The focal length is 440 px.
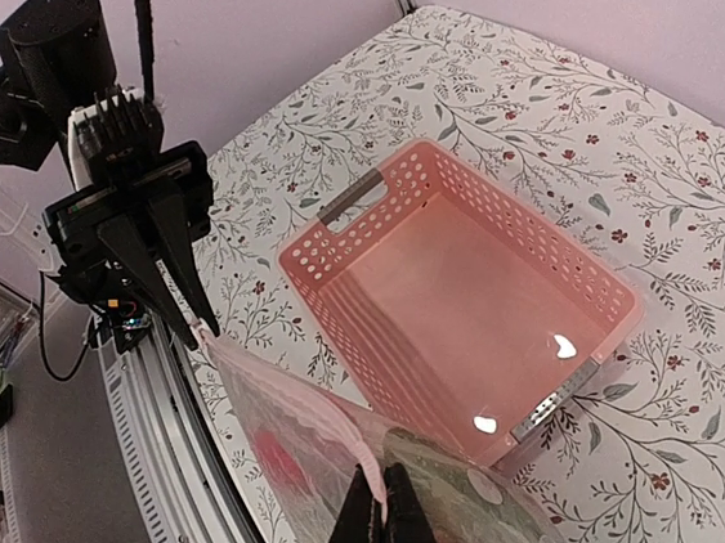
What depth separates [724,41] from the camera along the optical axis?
331 millimetres

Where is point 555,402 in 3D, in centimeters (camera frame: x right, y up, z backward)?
(13.3, -9.2, -27.5)

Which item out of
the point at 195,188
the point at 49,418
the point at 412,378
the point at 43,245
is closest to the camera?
the point at 195,188

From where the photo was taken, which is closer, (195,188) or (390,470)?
(390,470)

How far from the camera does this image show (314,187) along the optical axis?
23.84 inches

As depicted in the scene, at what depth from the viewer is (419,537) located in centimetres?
6.4

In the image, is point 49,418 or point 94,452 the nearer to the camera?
point 94,452

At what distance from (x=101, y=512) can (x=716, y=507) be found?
693 mm

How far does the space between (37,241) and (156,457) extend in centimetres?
31.9

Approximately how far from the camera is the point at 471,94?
58.3 centimetres

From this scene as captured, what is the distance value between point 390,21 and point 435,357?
2.483ft

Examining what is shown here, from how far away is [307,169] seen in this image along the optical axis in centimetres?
63.4

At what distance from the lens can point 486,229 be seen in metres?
0.457

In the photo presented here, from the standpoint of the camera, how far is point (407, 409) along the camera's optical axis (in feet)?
1.285

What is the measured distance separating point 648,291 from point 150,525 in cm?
60.6

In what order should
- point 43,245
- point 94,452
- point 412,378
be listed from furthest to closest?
point 94,452
point 43,245
point 412,378

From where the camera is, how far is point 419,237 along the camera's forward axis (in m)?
0.488

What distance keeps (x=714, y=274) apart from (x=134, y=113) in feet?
1.555

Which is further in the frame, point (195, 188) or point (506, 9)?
point (506, 9)

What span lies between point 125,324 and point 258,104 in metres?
0.483

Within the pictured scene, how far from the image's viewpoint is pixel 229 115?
0.788 meters

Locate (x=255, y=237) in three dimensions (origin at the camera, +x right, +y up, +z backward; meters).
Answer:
(-0.149, 0.047, -0.599)

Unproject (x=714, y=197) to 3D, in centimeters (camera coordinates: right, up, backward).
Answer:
(38.1, 7.7, -36.5)
